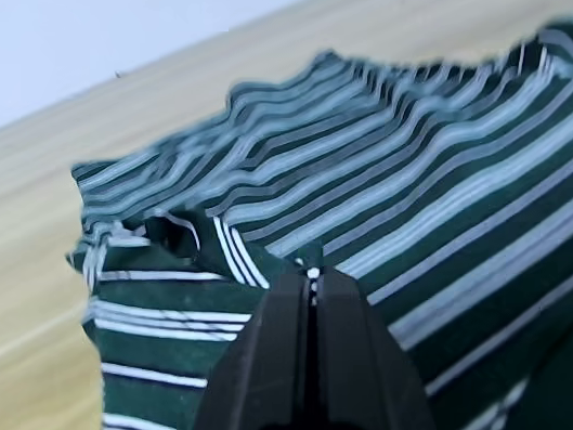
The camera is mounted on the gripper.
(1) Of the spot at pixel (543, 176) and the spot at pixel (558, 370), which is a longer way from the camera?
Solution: spot at pixel (543, 176)
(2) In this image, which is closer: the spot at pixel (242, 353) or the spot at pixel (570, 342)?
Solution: spot at pixel (242, 353)
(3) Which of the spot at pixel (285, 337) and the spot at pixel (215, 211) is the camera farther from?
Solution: spot at pixel (215, 211)
